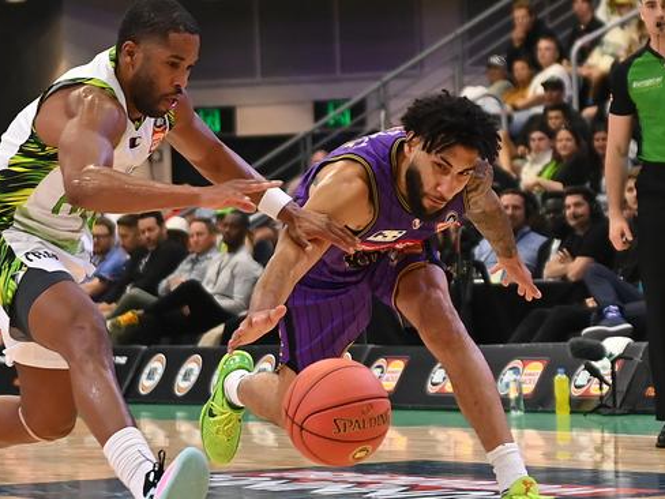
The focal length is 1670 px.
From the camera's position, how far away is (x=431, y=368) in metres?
12.2

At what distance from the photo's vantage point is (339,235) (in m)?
5.65

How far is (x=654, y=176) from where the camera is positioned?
28.5 ft

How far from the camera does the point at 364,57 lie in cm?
2447

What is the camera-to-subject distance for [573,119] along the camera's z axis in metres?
14.6

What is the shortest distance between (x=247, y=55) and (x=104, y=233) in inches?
366

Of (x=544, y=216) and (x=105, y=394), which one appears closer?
(x=105, y=394)

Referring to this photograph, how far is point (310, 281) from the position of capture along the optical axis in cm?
677

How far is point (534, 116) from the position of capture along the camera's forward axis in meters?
15.7

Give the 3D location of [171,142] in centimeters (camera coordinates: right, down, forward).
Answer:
(-61, -40, 630)

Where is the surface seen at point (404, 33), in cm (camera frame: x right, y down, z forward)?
(104, -313, 2426)

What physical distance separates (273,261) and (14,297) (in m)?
0.96

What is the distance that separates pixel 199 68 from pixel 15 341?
19.6 meters

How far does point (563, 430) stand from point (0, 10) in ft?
55.1

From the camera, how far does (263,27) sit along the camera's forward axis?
24827 millimetres

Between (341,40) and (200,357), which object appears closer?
(200,357)

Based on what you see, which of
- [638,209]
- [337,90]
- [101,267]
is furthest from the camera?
[337,90]

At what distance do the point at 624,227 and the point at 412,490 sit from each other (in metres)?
2.45

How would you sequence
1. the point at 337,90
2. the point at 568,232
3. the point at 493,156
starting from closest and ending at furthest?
the point at 493,156, the point at 568,232, the point at 337,90

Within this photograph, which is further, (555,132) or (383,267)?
(555,132)

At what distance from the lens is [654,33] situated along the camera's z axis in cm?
872

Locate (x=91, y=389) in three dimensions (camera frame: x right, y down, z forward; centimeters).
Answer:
(-74, 43, 514)

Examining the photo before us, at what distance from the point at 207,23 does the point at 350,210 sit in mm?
19085
